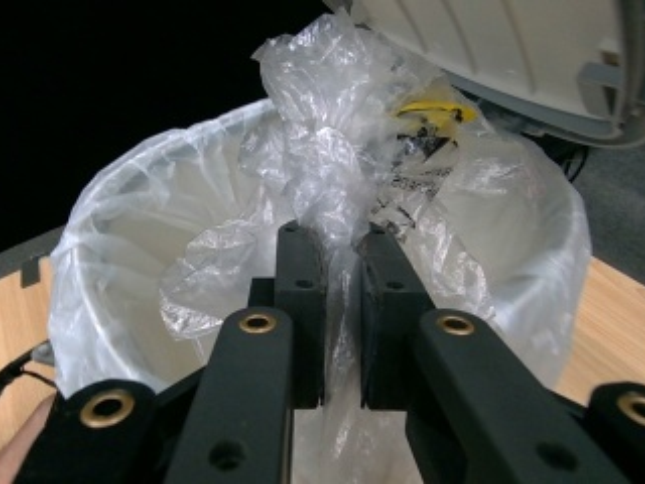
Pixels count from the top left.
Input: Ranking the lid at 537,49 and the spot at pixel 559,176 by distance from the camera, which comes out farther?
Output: spot at pixel 559,176
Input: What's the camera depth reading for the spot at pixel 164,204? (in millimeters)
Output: 229
